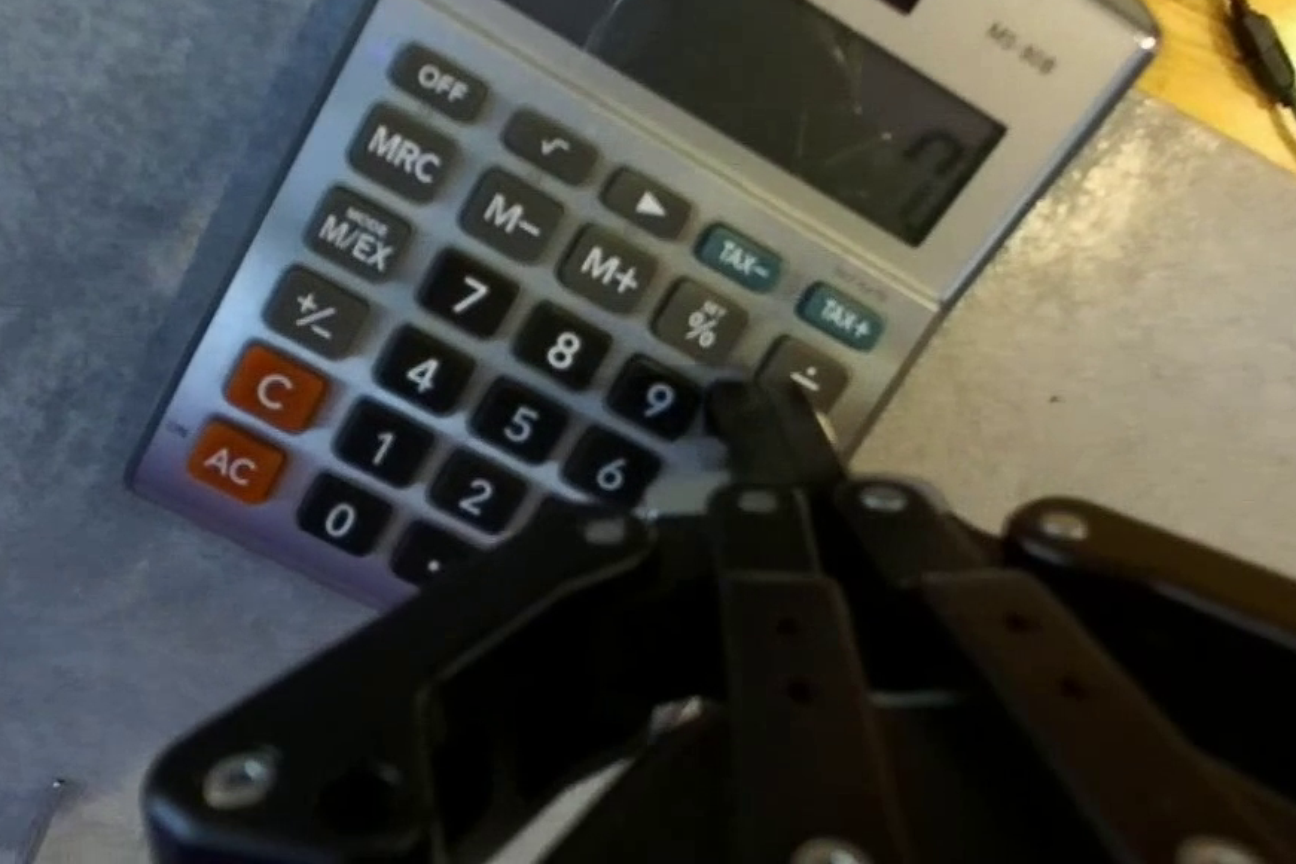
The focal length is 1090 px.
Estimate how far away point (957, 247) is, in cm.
17.5
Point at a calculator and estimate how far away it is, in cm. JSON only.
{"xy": [734, 66], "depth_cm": 16.6}
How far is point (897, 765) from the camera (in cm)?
8.7
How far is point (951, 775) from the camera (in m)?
0.09
